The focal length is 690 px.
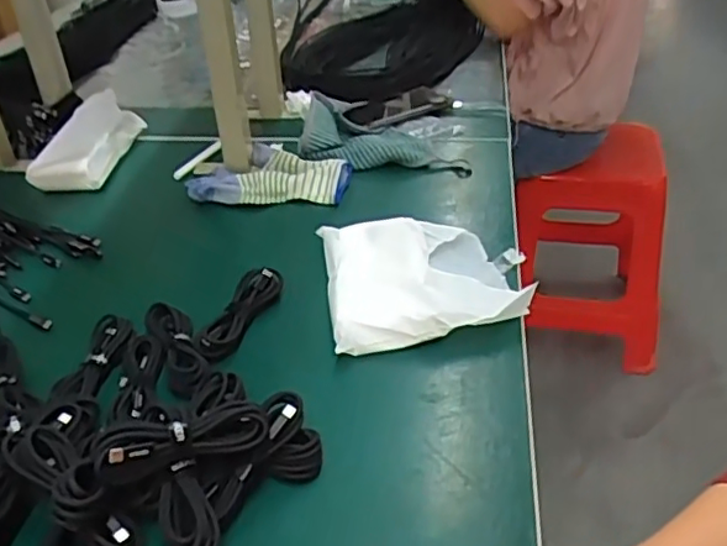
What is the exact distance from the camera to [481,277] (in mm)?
659

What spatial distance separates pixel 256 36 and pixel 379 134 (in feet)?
0.690

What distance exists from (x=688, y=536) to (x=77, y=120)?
0.806 m

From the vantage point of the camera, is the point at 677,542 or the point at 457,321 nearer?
the point at 677,542

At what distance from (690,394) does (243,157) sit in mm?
1310

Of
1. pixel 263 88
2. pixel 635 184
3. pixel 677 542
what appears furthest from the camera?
pixel 635 184

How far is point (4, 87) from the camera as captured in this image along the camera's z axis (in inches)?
39.33

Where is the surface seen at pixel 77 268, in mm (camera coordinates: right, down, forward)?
(-295, -4, 713)

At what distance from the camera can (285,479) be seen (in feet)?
1.566

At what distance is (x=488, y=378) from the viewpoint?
55.3 centimetres

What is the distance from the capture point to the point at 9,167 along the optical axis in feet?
2.967

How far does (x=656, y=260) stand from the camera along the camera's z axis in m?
1.676

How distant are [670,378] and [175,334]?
141.4 cm

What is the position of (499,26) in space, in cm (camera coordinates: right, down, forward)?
(23.1, -41.9, 117.6)

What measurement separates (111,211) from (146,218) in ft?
0.153

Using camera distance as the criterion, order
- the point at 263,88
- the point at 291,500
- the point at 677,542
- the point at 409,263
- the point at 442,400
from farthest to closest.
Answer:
the point at 263,88 > the point at 409,263 > the point at 442,400 > the point at 291,500 > the point at 677,542

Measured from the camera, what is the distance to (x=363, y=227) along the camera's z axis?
2.314ft

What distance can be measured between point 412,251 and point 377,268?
5.3 cm

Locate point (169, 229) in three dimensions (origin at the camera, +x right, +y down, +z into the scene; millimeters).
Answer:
(-214, -48, 764)

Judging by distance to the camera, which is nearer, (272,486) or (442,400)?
(272,486)

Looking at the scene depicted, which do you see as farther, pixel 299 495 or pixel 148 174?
pixel 148 174

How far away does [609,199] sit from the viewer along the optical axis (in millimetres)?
1503

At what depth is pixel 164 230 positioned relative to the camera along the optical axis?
0.763m
